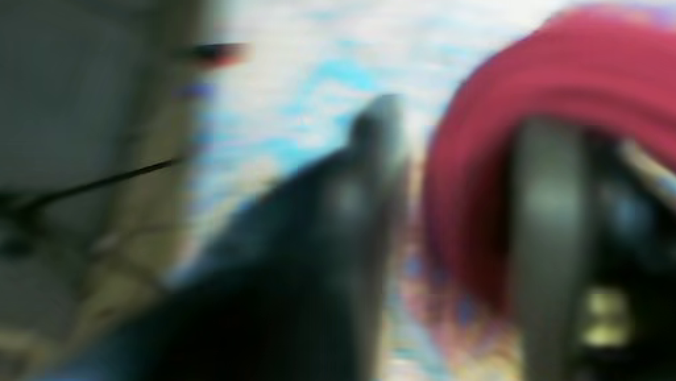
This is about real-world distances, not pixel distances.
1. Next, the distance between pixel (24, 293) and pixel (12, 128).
~483 mm
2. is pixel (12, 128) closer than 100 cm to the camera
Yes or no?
no
